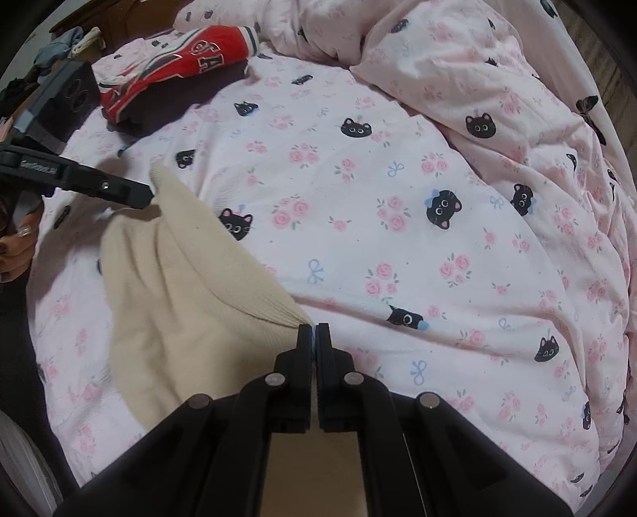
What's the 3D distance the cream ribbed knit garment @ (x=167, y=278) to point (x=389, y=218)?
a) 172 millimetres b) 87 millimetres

a

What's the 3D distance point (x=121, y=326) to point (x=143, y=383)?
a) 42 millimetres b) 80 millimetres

a

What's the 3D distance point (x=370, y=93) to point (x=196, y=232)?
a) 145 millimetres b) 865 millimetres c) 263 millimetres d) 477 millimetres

c

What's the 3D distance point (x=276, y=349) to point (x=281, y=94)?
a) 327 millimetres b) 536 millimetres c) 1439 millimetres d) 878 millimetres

a

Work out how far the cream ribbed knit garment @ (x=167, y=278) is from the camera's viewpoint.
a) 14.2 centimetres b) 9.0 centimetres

a

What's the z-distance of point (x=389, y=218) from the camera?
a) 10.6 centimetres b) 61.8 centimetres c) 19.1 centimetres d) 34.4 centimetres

c

